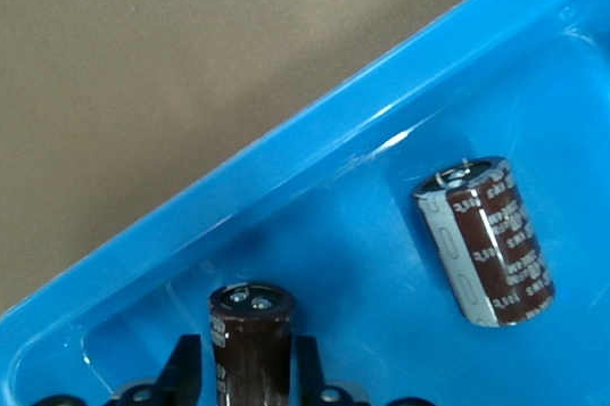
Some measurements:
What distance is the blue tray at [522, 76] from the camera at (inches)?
5.6 inches.

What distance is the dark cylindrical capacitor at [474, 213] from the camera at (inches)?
4.9 inches.

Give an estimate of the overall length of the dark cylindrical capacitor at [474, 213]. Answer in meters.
0.050 meters.

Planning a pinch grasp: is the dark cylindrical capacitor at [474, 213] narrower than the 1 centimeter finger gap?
Nope.

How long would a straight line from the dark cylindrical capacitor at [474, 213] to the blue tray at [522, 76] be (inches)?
2.1 inches.

